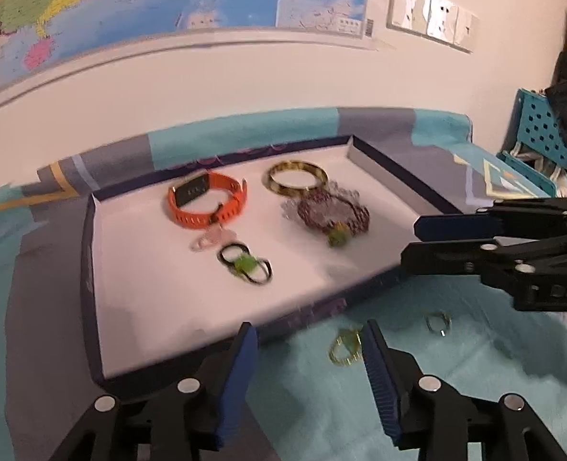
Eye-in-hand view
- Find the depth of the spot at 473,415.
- That's 0.056 metres.
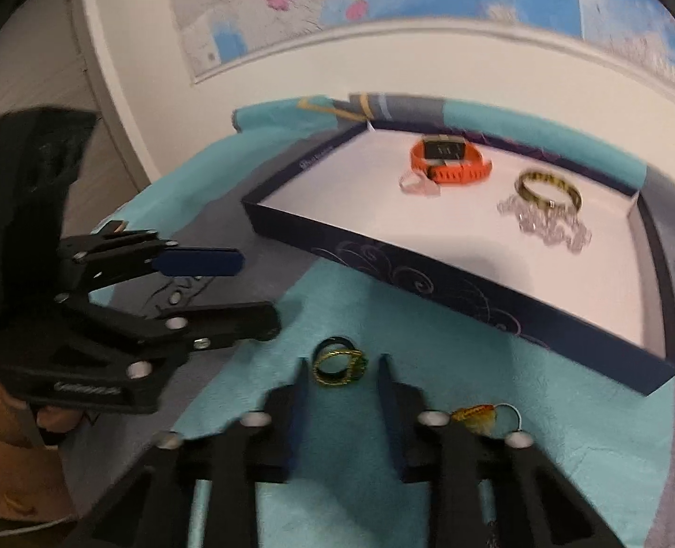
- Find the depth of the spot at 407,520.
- That's 0.077 metres.
